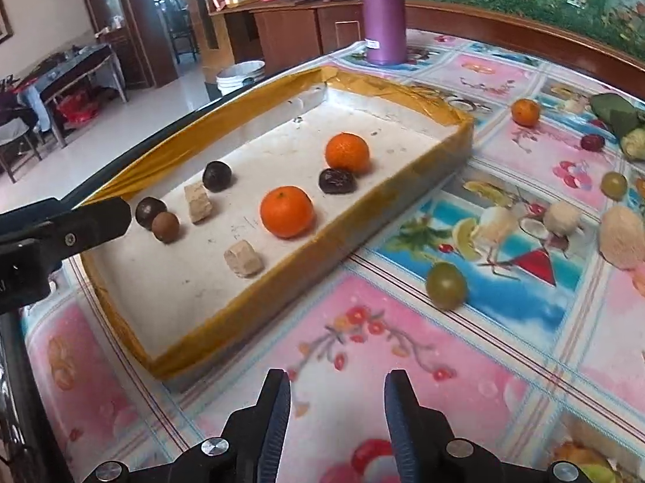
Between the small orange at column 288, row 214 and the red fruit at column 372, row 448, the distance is 6 inches.
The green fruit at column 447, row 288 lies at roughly 7 inches from the camera.
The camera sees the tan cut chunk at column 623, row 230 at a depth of 7 inches.
